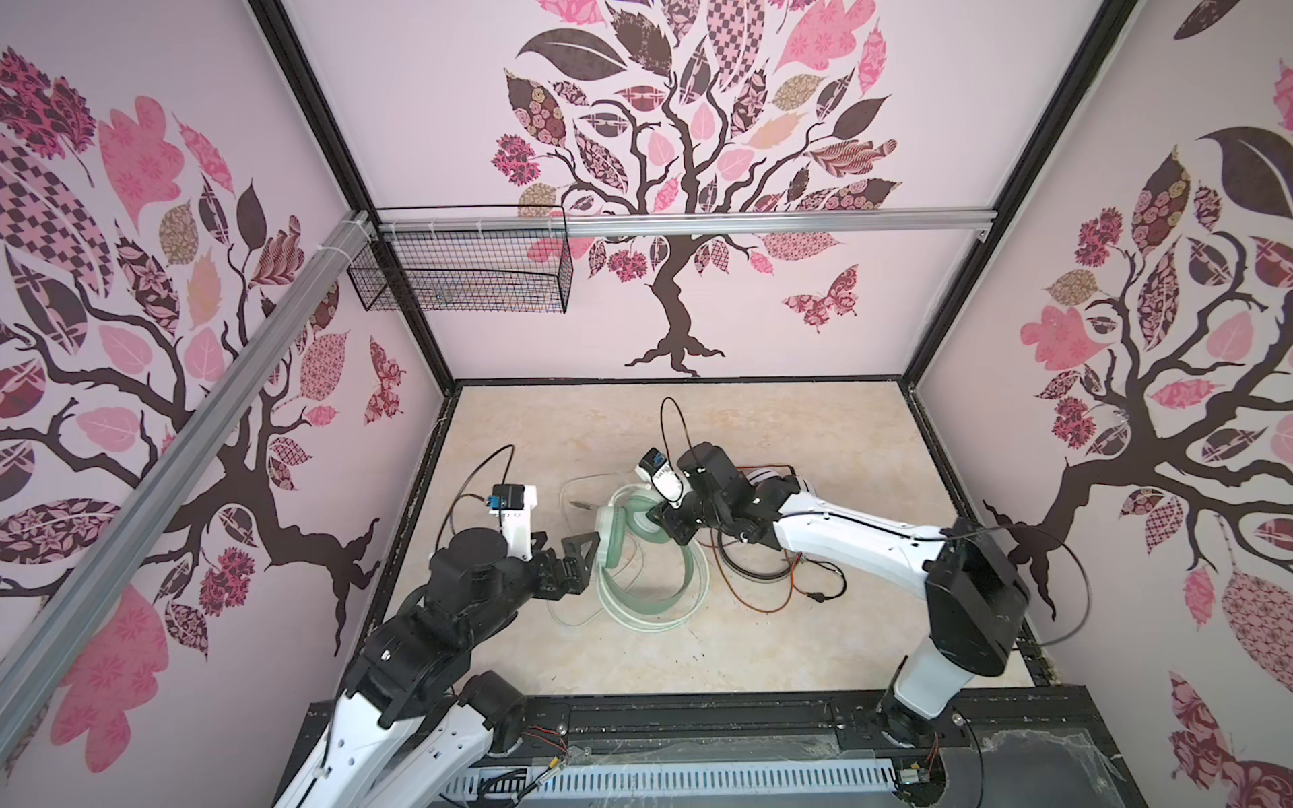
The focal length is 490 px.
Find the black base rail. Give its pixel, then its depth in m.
(1069, 760), 0.733 m
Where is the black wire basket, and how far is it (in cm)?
(463, 258), 95.8 cm
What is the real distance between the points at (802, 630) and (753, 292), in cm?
70.3
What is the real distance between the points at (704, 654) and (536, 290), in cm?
69.1
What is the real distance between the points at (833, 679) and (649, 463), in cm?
48.0
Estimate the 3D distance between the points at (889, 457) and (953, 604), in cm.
70.3
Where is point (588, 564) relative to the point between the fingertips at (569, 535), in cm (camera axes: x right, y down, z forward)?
3.6, 2.3, -6.2
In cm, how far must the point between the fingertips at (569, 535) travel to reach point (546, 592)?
10.6
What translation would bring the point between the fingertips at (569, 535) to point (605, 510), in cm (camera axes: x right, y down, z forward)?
3.9, -1.7, 11.0
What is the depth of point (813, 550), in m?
0.581
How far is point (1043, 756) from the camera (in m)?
0.733
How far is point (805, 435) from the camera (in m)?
1.131
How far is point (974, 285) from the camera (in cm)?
103.1
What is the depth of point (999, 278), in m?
0.976
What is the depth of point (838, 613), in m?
0.881
